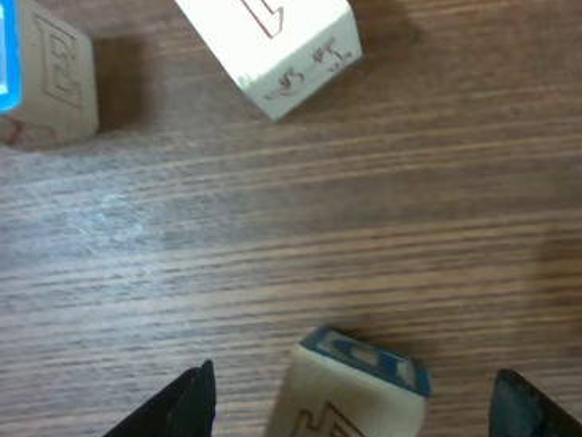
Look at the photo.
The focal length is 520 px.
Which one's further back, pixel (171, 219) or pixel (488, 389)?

Pixel (171, 219)

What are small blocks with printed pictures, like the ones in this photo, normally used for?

They are normally used as toys for children to stack, play and learn with.

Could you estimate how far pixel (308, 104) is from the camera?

14.2 centimetres

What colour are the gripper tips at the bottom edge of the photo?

Black

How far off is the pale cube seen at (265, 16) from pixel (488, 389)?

10.4 centimetres

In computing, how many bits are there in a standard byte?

A standard byte has eight bits.

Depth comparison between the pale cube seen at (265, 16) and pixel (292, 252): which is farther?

Pixel (292, 252)

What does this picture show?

Three pale blocks with printed designs sit on a streaky wood-grain surface, with the dark tips of a gripper at the bottom edge.

